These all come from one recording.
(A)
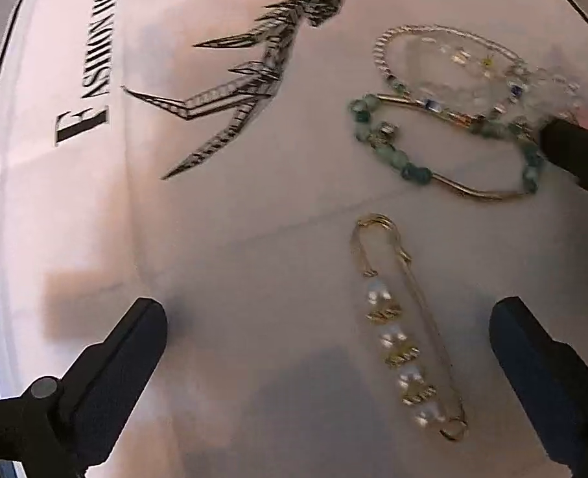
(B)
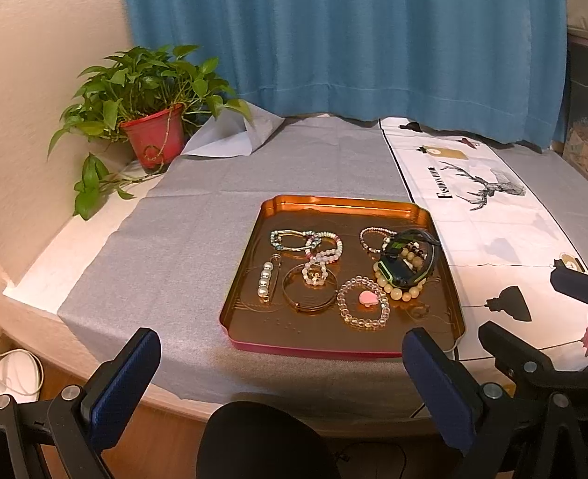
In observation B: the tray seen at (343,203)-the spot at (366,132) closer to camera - The tray seen at (343,203).
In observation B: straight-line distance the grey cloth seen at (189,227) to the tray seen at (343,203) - 24.3 cm.
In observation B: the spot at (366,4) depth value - 51.0 cm.
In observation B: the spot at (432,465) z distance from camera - 49.7 cm.
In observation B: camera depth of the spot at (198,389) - 31.9 cm.
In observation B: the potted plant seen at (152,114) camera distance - 51.0 cm.
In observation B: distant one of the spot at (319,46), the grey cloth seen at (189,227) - The spot at (319,46).
